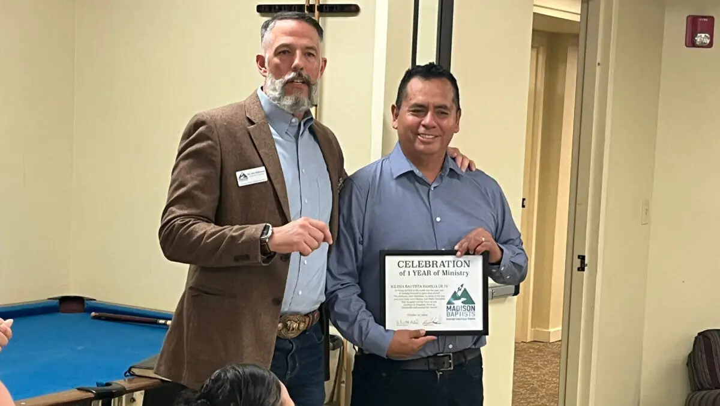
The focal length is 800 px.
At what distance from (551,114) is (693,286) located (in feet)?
7.42

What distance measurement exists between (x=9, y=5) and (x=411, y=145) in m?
2.42

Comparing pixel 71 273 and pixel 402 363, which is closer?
pixel 402 363

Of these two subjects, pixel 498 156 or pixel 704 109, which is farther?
pixel 704 109

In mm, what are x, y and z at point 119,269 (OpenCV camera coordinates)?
(-1166, 322, 3867)

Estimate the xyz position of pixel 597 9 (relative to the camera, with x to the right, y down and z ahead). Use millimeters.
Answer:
(1101, -893, 3688)

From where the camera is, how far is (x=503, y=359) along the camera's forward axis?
3109 millimetres

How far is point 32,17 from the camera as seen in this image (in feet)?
12.4

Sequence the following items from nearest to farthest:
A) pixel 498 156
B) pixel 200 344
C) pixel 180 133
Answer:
pixel 200 344, pixel 498 156, pixel 180 133

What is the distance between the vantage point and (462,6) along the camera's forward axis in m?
2.90

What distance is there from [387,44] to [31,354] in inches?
65.9

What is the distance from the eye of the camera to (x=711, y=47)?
161 inches

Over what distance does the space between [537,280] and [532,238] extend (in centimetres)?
33

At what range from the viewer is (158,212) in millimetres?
3760

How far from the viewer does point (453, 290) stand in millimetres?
2131

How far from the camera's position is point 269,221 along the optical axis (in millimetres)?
1930

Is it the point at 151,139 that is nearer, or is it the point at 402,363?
the point at 402,363

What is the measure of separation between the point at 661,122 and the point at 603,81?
620mm

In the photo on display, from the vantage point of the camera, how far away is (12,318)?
10.9 ft

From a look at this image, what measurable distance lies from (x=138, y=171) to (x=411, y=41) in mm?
1666

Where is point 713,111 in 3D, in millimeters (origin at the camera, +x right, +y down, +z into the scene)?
(1813, -470, 4090)

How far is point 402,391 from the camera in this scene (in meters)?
2.13

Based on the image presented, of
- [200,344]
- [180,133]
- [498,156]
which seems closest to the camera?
[200,344]
